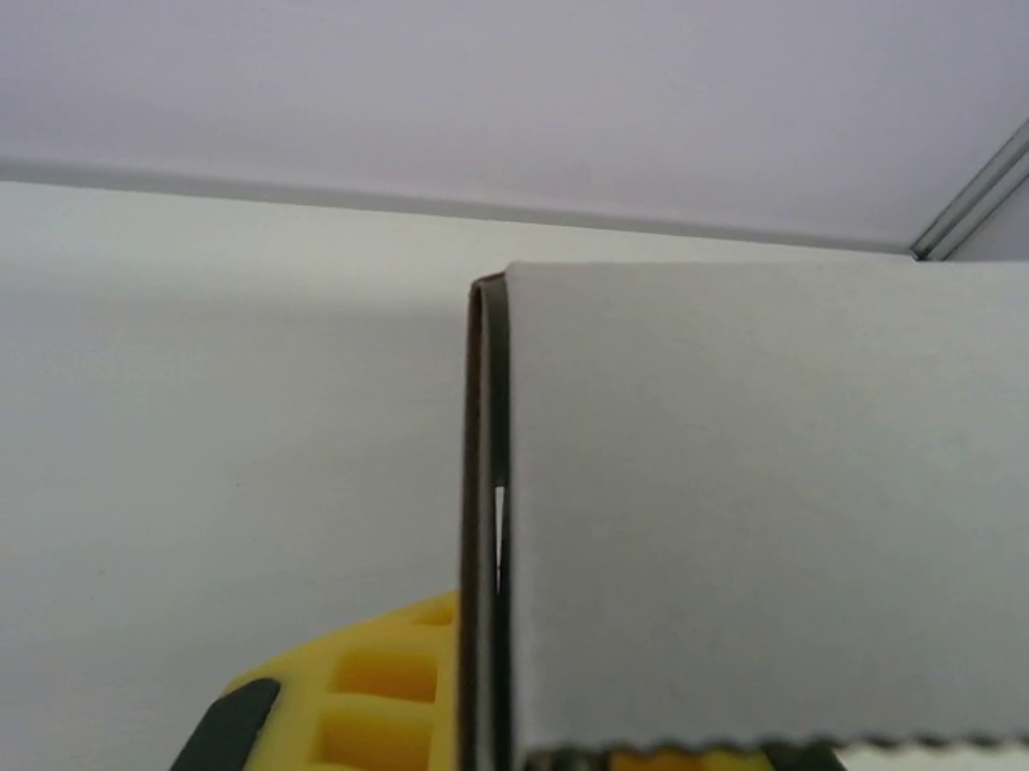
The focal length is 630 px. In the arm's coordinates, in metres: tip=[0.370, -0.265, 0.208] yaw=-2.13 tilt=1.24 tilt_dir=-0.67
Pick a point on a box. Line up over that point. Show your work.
Box: at (756, 474)
Going straight down, the gripper lands at: (523, 619)
Gap right in the image ≈ 0.012 m
Gap up in the image ≈ -0.001 m
Image right, in the arm's axes = (cos(yaw), sin(yaw)) = (cos(-2.13), sin(-2.13)) = (-0.531, -0.848)
Image up, in the arm's axes = (-sin(yaw), cos(yaw)) = (0.848, -0.531)
Move = gap right × image right + gap up × image up = 0.012 × (-0.531, -0.848) + (-0.001) × (0.848, -0.531) = (-0.007, -0.010) m
Target = tip + move = (0.370, -0.265) + (-0.007, -0.010) = (0.363, -0.275) m
Length of the move = √((-0.007)² + (-0.010)²) = 0.012 m
Lined up before the move (within 0.02 m)? 0.012 < 0.02, so yes
